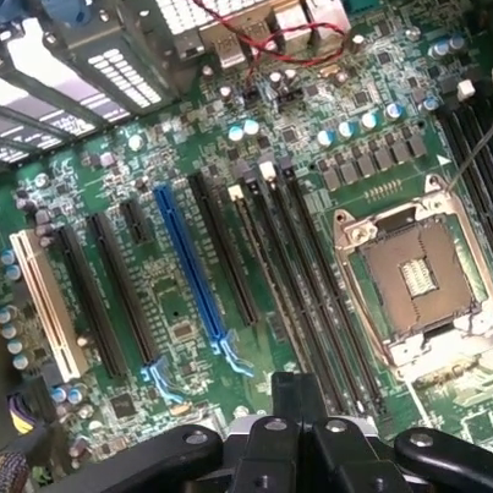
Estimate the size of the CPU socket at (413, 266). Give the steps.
True size ≈ 9.2 cm
Edges: (393, 209), (450, 365)
Size in the image = sqrt((450 - 393)^2 + (365 - 209)^2) = 166 px
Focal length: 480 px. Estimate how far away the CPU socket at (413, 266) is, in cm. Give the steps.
Depth = focal length * true size / size in the image = 480 * 9.2 / 166 = 26.6 cm
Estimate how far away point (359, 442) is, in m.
0.10
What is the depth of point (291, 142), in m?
0.28
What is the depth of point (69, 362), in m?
0.26
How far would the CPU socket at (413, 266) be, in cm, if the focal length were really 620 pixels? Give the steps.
Depth = focal length * true size / size in the image = 620 * 9.2 / 166 = 34.4 cm
